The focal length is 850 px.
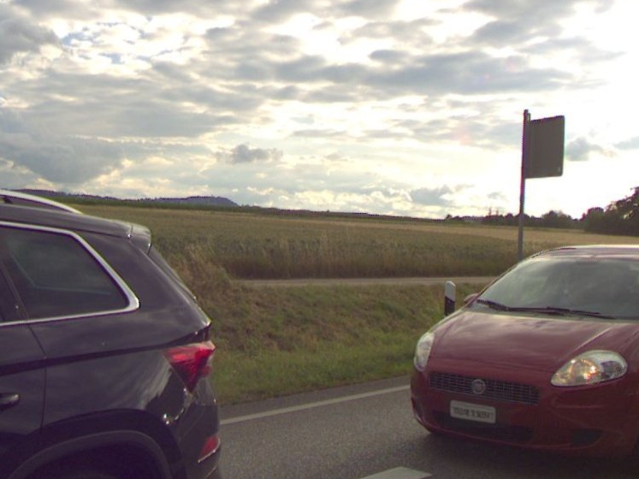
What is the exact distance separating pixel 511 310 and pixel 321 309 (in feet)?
28.5

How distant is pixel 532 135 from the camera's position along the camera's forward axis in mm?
16185

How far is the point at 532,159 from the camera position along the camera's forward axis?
16160 millimetres

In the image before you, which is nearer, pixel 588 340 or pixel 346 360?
pixel 588 340

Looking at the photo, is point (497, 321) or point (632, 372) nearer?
point (632, 372)

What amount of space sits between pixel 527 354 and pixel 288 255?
617 inches

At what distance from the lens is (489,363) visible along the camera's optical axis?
5.91 m

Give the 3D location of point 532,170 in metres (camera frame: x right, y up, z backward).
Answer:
(3.64, 1.18, -16.17)

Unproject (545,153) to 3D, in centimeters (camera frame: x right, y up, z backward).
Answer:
(382, 145, -1602)

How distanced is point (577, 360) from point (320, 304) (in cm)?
973

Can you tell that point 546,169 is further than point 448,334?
Yes

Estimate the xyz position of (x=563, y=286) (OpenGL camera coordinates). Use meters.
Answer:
(2.07, -0.39, -8.11)

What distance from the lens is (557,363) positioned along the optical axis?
579cm

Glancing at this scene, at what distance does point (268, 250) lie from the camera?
70.8ft

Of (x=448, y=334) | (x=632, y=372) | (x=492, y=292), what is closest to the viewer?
(x=632, y=372)

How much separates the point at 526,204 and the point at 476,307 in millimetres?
9523

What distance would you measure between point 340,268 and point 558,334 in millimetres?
16851

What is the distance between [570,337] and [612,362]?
0.29 meters

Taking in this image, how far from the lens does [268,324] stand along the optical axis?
1374cm

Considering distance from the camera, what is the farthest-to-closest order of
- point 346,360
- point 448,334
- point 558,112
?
point 558,112 > point 346,360 > point 448,334

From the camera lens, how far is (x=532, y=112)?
16058 millimetres

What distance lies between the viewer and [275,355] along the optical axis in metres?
10.8

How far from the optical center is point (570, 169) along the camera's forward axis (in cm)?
1548
